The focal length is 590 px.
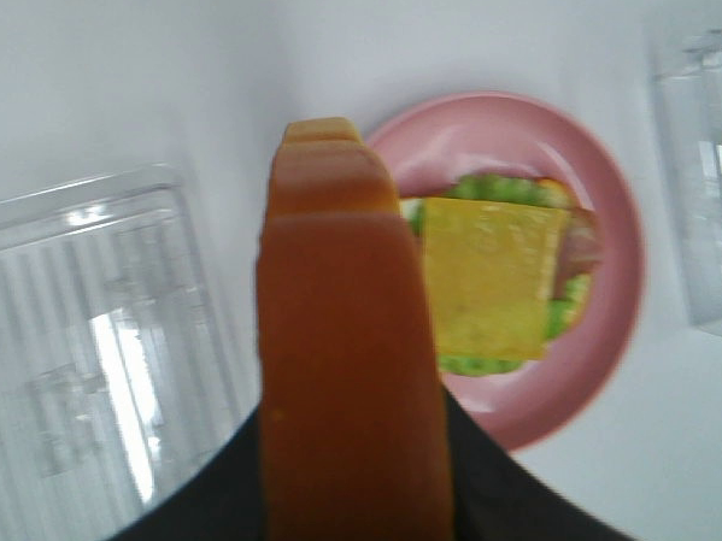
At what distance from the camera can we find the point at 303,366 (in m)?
0.062

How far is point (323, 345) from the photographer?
6.2 cm

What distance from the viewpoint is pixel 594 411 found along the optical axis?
394 mm

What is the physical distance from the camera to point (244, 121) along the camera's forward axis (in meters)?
0.326

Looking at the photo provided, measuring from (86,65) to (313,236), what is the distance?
29.0 cm

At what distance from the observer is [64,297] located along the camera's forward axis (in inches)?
11.99

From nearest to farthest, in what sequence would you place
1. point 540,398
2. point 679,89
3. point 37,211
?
point 37,211, point 540,398, point 679,89

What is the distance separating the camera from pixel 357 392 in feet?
0.203

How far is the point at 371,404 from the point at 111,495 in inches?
11.91

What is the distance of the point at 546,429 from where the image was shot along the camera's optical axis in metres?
0.353

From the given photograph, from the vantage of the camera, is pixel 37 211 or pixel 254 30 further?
pixel 254 30

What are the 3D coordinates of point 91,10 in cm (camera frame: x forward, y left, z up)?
(30.3, 13.9, 13.4)

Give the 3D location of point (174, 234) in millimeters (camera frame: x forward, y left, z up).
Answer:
(318, 100, 19)

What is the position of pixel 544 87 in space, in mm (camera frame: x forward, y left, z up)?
(373, -115, 115)

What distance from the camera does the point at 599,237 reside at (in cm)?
34.8

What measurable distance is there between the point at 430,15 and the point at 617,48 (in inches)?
5.10

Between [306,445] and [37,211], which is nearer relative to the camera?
[306,445]

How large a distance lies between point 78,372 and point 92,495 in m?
0.064

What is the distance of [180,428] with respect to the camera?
1.056 feet

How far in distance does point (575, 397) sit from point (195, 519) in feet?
1.086

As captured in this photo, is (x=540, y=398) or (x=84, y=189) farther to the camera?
(x=540, y=398)

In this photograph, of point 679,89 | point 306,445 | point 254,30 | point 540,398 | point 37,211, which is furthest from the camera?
point 679,89

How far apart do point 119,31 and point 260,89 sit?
0.077 m
